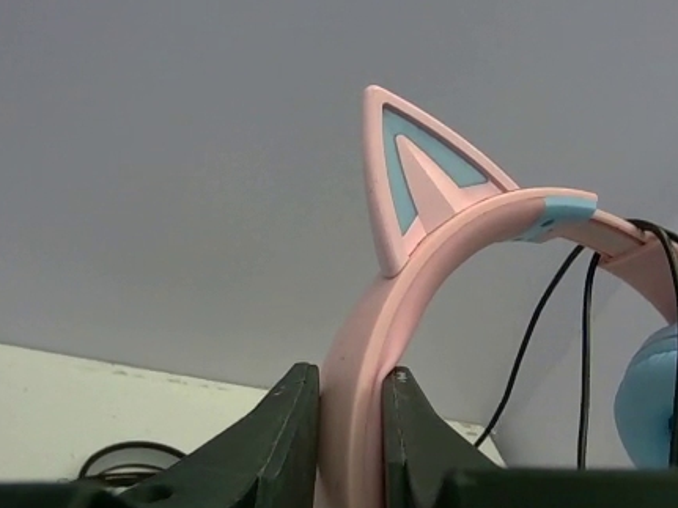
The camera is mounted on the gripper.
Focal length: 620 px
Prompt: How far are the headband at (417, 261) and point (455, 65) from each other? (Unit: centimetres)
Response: 61.9 cm.

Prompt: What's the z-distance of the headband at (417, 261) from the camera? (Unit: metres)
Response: 0.143 m.

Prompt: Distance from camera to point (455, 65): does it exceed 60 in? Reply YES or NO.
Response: NO.

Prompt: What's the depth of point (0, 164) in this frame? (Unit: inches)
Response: 25.8 in.

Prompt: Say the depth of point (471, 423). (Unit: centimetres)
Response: 110.4 cm.

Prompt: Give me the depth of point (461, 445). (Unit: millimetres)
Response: 89 mm.

